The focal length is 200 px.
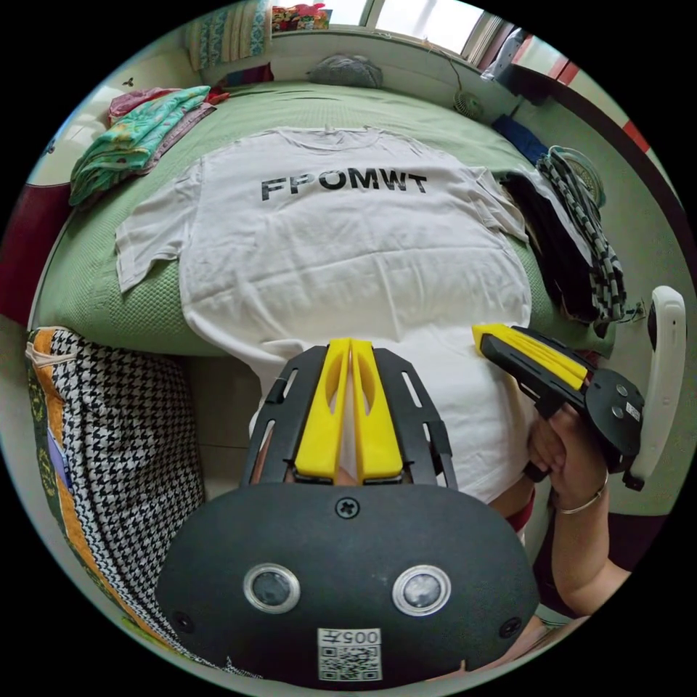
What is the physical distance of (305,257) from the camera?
0.259 meters

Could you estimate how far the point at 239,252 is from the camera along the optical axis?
242 millimetres

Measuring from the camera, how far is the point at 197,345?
10.19 inches

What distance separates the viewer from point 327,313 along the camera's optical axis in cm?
26.8

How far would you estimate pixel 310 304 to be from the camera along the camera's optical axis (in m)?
0.262

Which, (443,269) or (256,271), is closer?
(256,271)

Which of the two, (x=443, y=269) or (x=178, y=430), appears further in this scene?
(x=178, y=430)

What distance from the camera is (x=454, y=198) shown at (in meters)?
0.314

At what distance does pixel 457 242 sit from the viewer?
11.45 inches

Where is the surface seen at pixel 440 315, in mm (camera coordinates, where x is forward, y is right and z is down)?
(291, 136, -58)

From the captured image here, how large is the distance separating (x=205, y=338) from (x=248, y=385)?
481mm

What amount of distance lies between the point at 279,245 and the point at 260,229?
0.046m

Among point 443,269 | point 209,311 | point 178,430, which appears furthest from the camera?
point 178,430

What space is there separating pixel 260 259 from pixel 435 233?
278 mm

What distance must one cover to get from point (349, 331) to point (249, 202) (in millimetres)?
269

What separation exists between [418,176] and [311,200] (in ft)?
0.773

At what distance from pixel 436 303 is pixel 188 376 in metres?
0.843

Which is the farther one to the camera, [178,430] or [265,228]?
[178,430]

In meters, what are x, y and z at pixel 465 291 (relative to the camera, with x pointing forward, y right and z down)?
(0.286, 0.180, -0.098)

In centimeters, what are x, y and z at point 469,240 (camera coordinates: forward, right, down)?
(29.6, 21.1, -20.2)

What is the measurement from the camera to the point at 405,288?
274mm

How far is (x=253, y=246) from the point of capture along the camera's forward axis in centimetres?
24.6

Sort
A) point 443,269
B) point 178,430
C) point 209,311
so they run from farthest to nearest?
point 178,430 → point 443,269 → point 209,311
